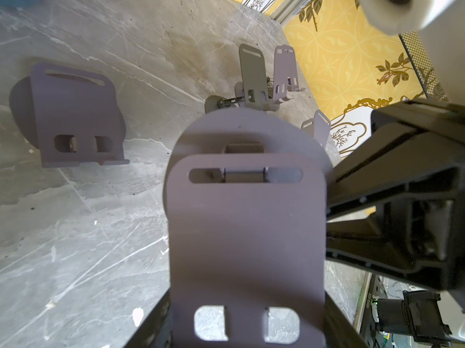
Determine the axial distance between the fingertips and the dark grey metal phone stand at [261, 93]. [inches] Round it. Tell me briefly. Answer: 10 inches along the approach axis.
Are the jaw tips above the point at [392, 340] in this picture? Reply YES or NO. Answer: YES.
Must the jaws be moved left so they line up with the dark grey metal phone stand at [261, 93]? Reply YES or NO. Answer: NO
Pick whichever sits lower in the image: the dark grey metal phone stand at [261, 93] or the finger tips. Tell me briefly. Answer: In the image, the finger tips appear lower than the dark grey metal phone stand at [261, 93].
